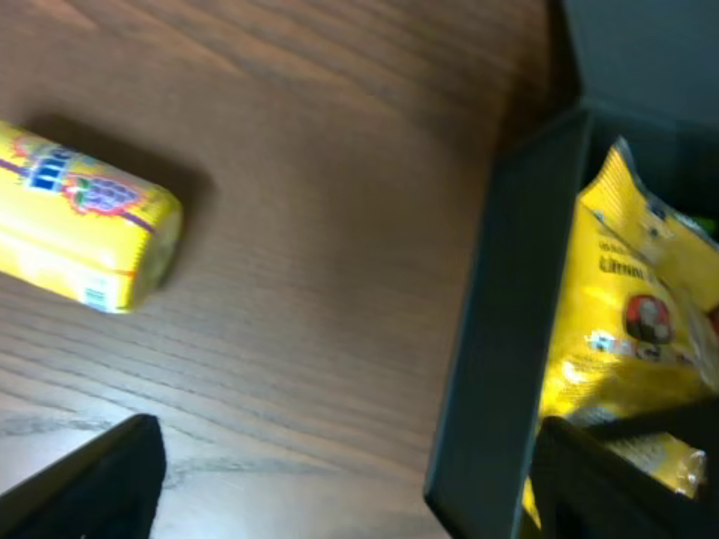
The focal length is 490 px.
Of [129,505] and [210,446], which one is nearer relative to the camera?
[129,505]

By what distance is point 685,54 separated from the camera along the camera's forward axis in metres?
0.216

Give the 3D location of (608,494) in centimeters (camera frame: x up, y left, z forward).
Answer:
(-3.2, -3.5, 6.9)

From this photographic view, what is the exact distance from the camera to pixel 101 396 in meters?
0.224

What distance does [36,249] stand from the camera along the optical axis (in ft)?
0.580

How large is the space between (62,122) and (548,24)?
264mm

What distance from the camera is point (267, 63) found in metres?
0.248

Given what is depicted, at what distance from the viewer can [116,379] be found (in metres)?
0.226

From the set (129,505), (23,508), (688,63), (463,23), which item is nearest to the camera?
(23,508)

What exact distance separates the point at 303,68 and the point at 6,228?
6.10 inches

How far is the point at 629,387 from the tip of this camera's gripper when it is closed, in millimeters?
131

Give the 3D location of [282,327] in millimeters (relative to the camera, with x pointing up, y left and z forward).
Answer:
(-29, 38, 241)

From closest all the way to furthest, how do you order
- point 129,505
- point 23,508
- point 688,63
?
point 23,508, point 129,505, point 688,63

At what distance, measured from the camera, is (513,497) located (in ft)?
0.545

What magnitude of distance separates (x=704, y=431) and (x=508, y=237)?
0.115m

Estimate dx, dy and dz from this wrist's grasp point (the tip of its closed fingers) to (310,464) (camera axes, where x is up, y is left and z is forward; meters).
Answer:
(-0.063, 0.020, 0.144)

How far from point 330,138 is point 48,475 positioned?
0.211 meters

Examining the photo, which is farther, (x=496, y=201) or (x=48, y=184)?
(x=496, y=201)

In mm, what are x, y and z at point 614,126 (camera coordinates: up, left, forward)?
(57, -101, 195)

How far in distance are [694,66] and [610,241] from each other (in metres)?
0.099

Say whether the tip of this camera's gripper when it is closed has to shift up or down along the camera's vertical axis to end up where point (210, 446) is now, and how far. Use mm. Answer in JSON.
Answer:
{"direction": "down", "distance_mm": 52}

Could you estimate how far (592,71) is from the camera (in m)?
0.192

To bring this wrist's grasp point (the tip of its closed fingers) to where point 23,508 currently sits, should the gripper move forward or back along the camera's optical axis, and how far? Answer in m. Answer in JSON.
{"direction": "back", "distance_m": 0.037}

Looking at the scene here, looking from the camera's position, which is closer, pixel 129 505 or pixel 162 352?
pixel 129 505

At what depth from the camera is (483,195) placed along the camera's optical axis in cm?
26.3

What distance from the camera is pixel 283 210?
24.4 centimetres

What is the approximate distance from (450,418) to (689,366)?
0.105 metres
